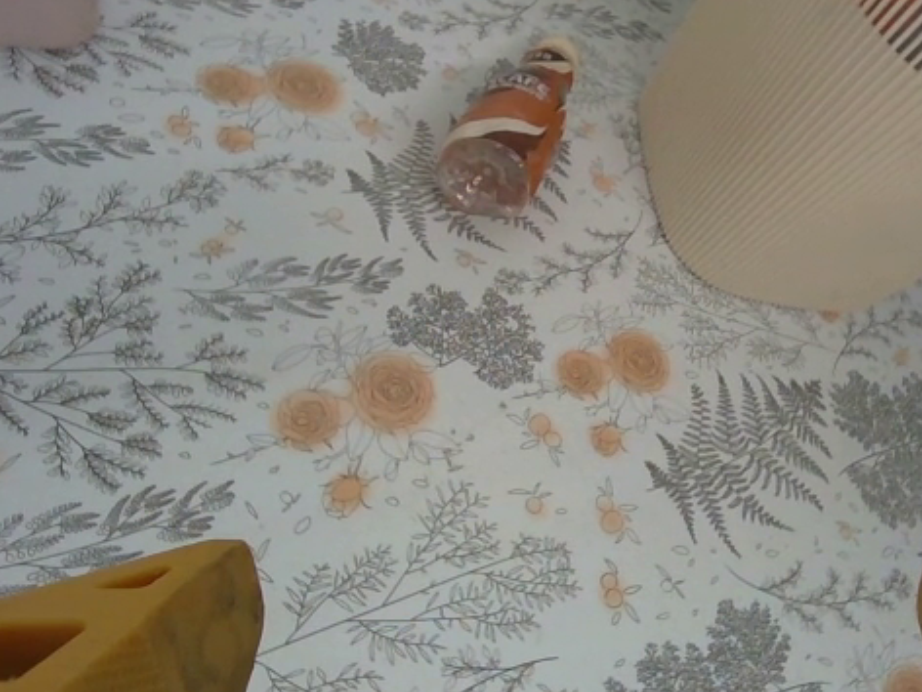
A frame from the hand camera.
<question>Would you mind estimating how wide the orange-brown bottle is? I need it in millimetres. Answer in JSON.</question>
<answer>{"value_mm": 52}</answer>
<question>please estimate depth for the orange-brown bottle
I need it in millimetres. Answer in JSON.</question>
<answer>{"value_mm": 402}</answer>
